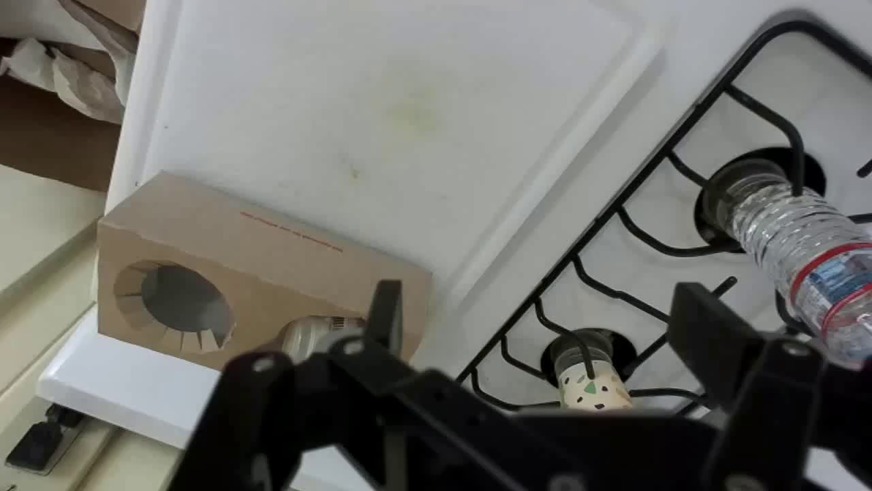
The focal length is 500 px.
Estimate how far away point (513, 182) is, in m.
0.360
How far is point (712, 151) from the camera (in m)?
0.379
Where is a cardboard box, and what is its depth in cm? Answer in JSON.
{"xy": [216, 268], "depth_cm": 32.1}
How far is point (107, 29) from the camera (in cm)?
50.2
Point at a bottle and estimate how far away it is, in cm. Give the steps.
Position in the image: (804, 241)
Edges: (774, 281), (845, 216)
Size in the image = √((845 - 774)² + (281 - 216)²) = 96 px
True size ≈ 6.0 cm
Distance = focal length × true size / size in the image = 500 × 6.0 / 96 = 31.2 cm
